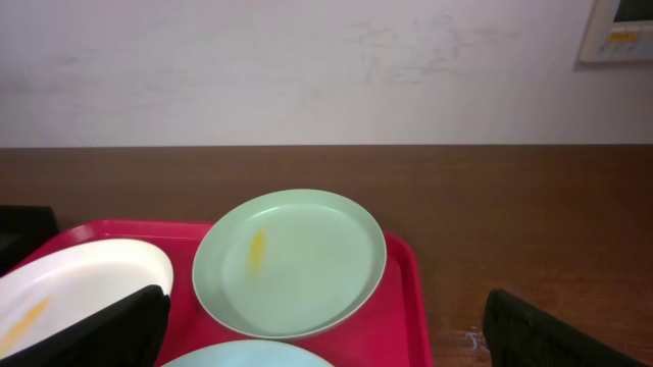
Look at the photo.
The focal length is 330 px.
From the fingertips, the distance to the round shallow glossy cream plate @ (289, 265) comes to 0.25 m.
From the fingertips, the distance to the tray @ (380, 339) comes to 0.20 m.
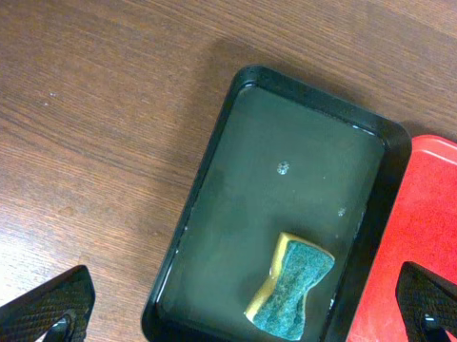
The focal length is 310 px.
From the fingertips, the distance to the sponge comes to 0.22 m.
